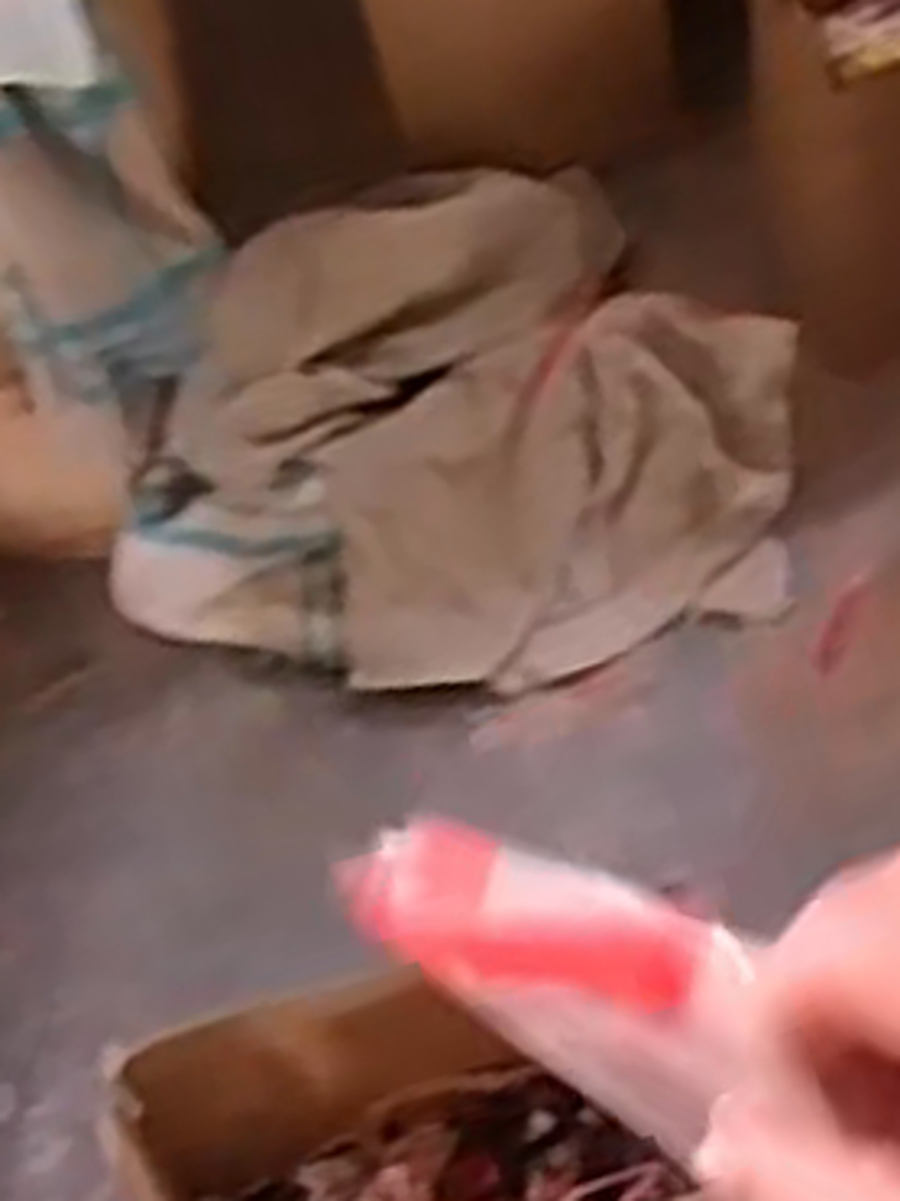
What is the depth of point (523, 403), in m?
0.882
